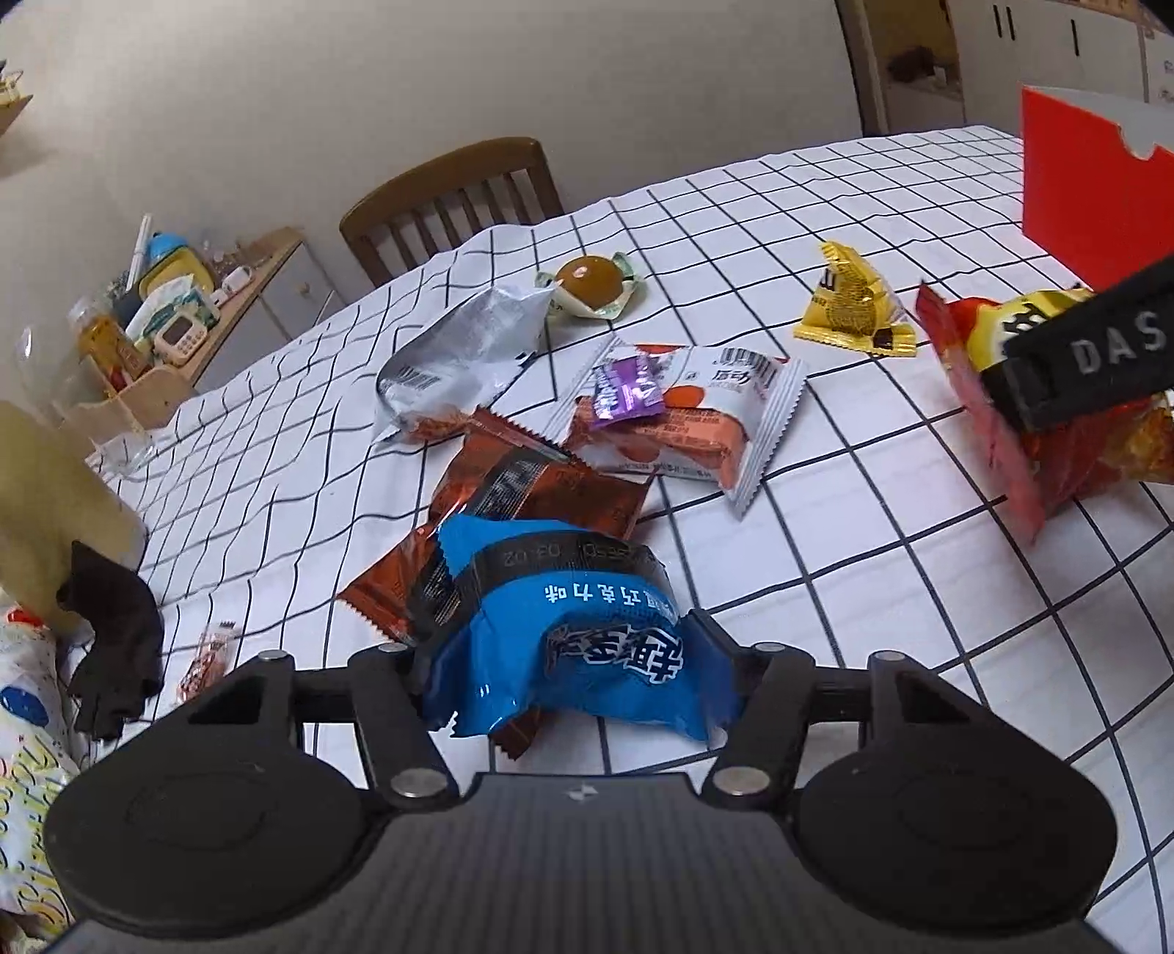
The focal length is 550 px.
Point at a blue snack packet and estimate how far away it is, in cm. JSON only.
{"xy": [569, 617], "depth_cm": 12.4}
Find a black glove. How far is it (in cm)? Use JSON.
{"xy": [128, 641], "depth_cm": 25.6}
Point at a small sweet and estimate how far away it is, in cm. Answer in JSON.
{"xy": [853, 310], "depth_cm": 22.2}
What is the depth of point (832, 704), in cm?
8.6
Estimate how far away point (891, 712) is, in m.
0.069
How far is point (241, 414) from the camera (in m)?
0.439
